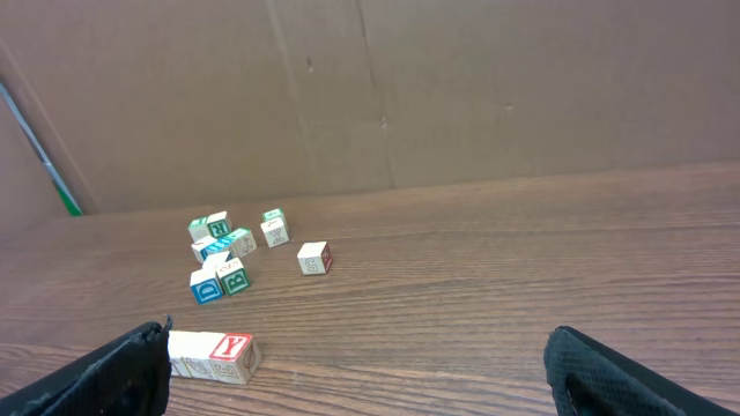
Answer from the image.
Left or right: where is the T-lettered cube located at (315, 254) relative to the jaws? left
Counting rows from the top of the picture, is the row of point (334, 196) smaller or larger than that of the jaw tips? smaller
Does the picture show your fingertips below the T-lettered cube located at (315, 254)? yes
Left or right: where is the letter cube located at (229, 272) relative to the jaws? left
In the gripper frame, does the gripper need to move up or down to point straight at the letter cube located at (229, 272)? down
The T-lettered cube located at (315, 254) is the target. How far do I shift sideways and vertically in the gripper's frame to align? left: 2.6 inches and down: 6.7 inches
